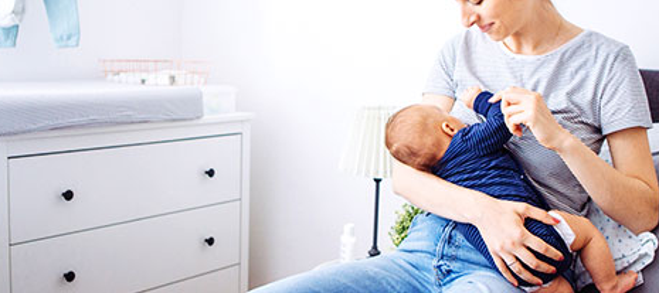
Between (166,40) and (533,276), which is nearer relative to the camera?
(533,276)

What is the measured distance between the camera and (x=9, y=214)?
1.63m

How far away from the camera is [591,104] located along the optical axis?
3.85ft

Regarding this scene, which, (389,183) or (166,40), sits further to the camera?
(166,40)

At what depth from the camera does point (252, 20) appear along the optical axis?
7.95 feet

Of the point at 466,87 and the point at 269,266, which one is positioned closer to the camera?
the point at 466,87

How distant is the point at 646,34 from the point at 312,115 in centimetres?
111

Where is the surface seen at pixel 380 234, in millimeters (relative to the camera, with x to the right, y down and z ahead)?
(165, 283, 2098)

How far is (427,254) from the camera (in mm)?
1196

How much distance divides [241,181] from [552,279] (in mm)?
1289

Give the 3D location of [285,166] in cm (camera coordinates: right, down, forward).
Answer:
(-16, 7, 238)

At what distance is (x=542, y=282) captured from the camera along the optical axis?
3.46ft

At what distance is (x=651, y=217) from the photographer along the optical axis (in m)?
1.12

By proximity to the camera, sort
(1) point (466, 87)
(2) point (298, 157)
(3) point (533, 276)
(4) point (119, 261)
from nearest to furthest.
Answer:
1. (3) point (533, 276)
2. (1) point (466, 87)
3. (4) point (119, 261)
4. (2) point (298, 157)

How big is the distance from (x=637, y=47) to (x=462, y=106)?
59 centimetres

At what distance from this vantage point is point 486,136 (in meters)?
1.12

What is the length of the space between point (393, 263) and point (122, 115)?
0.95 meters

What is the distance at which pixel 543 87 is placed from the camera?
1.21 meters

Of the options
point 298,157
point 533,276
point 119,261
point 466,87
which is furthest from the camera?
point 298,157

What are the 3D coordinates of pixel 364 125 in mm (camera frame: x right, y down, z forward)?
(94, -57, 1709)

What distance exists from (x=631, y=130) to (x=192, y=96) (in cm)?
125

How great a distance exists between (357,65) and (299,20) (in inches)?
12.0

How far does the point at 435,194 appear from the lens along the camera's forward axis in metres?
1.18
